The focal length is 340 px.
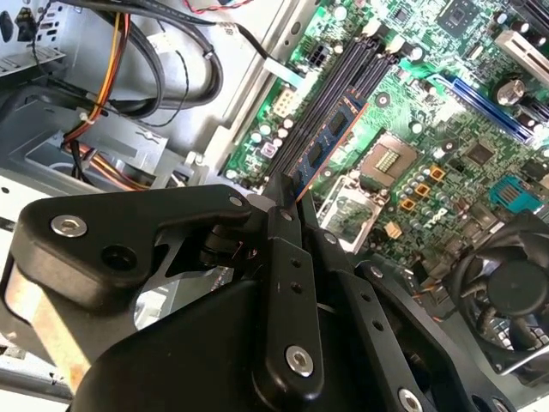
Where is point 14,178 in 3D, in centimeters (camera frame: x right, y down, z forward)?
(-10.7, -1.1, 13.8)

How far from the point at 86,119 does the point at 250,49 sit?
0.128m

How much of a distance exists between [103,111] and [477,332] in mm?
315

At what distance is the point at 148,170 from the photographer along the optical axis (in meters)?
0.248

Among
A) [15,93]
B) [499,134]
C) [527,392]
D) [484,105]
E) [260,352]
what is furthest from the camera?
[499,134]

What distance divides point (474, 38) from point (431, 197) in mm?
136

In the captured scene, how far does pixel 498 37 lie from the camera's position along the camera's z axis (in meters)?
0.242

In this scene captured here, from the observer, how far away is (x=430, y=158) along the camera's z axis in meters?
0.295

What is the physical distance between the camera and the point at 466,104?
10.63 inches

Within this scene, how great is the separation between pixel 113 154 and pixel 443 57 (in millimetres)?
253

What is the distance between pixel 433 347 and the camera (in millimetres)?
90

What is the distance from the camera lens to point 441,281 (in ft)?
1.068

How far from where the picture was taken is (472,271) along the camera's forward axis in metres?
0.285

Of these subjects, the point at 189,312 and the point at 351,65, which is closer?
the point at 189,312

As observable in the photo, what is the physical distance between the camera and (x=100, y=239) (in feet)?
0.229

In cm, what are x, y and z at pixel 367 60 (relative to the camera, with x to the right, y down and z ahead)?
(6.8, -10.5, 24.5)

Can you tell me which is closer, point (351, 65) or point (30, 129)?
point (30, 129)

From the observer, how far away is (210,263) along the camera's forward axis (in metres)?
0.106

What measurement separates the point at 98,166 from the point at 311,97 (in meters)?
0.178

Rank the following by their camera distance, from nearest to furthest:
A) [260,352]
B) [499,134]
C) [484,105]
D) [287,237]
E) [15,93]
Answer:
[260,352], [287,237], [15,93], [484,105], [499,134]

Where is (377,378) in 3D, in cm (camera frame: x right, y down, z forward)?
(2.0, 3.4, 6.6)

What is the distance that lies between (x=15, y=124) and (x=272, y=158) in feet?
0.581

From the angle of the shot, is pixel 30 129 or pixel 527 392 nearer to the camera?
pixel 30 129
